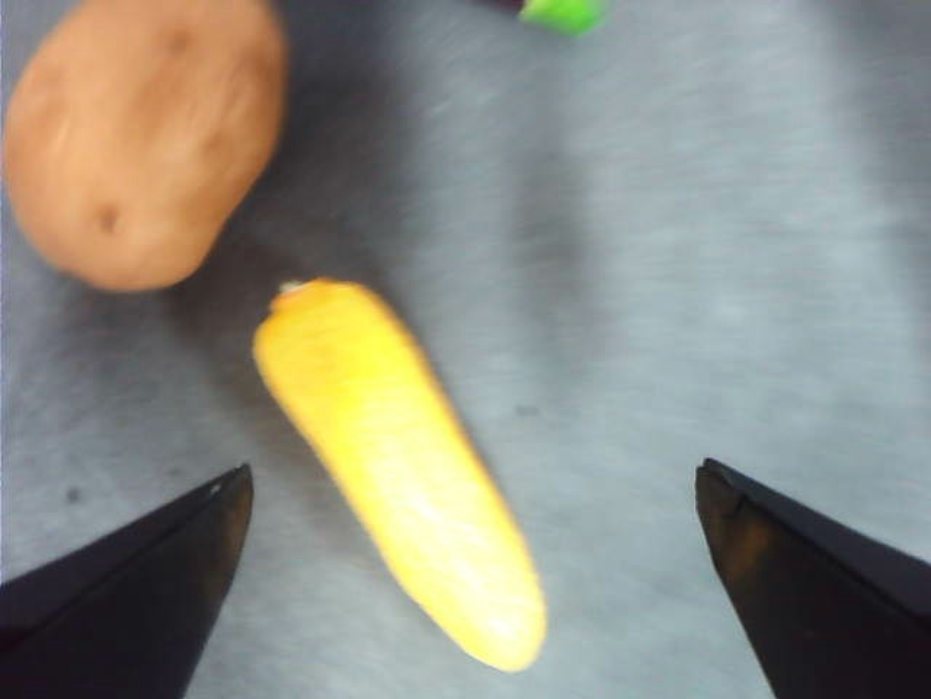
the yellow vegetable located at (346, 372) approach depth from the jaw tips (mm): 62
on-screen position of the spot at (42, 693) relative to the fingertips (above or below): below
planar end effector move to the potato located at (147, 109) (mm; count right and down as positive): [-85, -70]
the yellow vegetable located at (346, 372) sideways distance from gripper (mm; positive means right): -37
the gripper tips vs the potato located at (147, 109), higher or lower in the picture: lower
